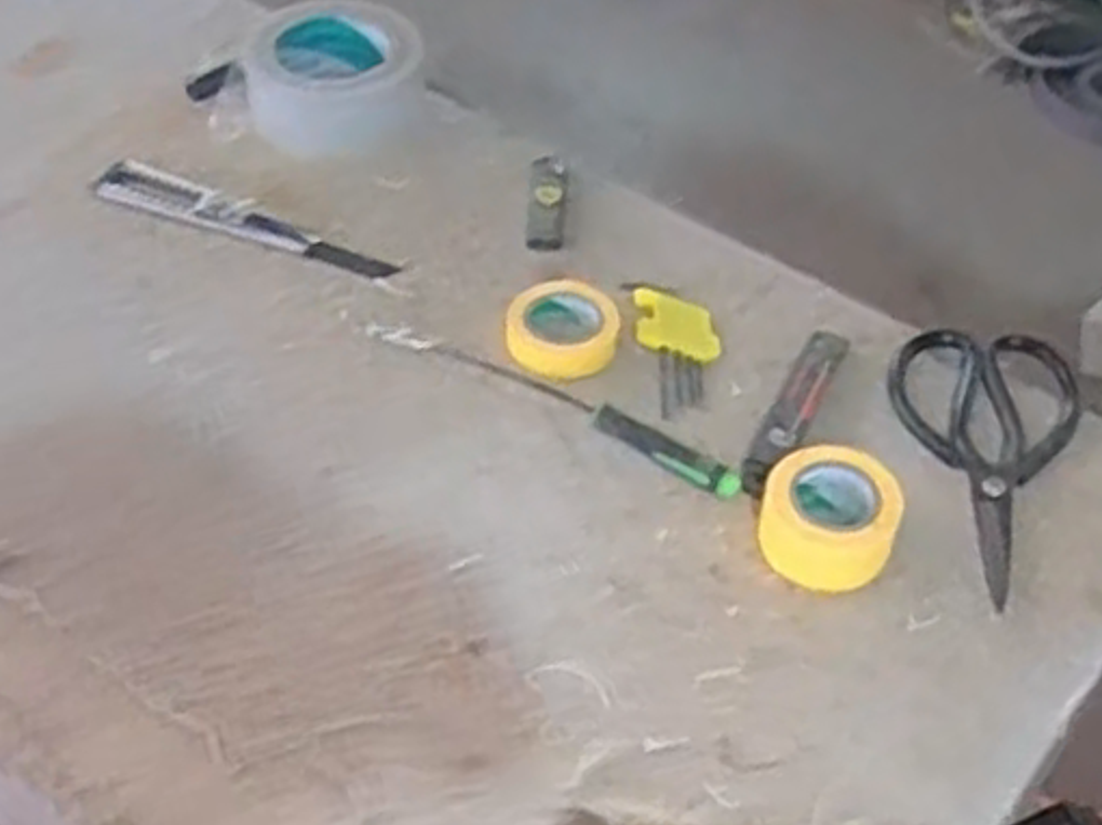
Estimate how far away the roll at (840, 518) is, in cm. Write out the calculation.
Edge pixels: (830, 443), (830, 594)
True span across the view ~ 7.5 cm
Apparent span = 594 - 443 = 151 px
Focal length ~ 1410 px
Distance from the camera = focal length * true span / apparent span = 1410 * 7.5 / 151 = 70.0 cm
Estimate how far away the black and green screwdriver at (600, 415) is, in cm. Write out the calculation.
Edge pixels: (385, 325), (743, 490)
True span across the view ~ 21.3 cm
Apparent span = sqrt((743 - 385)**2 + (490 - 325)**2) = 394 px
Distance from the camera = focal length * true span / apparent span = 1410 * 21.3 / 394 = 76.2 cm
